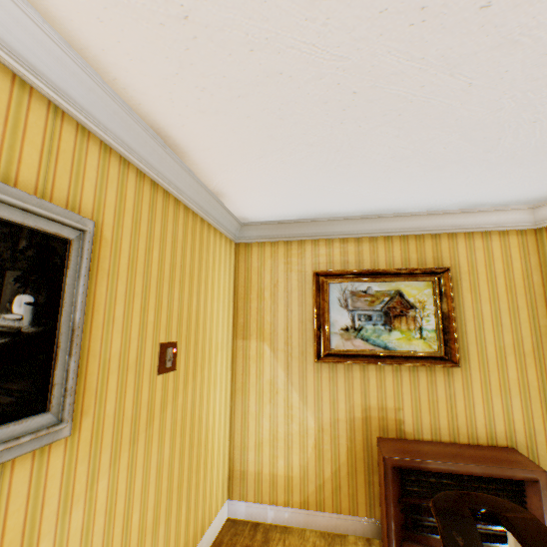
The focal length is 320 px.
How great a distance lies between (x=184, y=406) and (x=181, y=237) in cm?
136

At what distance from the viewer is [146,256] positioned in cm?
209

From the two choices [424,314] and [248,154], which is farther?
[424,314]

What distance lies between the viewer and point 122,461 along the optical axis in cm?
184

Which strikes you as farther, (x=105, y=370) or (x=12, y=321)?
(x=105, y=370)

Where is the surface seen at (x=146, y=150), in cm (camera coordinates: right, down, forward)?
(-81, -79, 200)

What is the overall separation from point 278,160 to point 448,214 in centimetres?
205

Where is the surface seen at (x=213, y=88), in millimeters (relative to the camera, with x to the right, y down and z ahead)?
(-317, -972, 1636)

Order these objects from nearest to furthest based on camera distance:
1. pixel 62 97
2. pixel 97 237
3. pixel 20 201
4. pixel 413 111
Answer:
pixel 20 201 → pixel 62 97 → pixel 97 237 → pixel 413 111

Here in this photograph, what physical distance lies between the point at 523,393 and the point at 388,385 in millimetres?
1200

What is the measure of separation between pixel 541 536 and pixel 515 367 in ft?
7.81

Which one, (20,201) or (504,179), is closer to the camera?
(20,201)

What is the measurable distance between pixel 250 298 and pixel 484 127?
2.67 m

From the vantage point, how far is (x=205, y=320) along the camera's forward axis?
299 centimetres

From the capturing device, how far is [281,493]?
3.37 meters

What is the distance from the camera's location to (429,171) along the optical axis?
8.35 ft

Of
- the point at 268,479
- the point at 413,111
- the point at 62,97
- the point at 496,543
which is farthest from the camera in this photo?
the point at 268,479

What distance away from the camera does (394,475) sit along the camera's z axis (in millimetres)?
2774

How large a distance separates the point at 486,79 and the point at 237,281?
9.51 ft

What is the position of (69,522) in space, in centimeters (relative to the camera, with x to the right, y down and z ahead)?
(-93, 113, 148)

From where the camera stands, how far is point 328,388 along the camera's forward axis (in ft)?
11.3

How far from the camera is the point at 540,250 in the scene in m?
3.22

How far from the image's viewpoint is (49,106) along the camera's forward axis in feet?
4.55
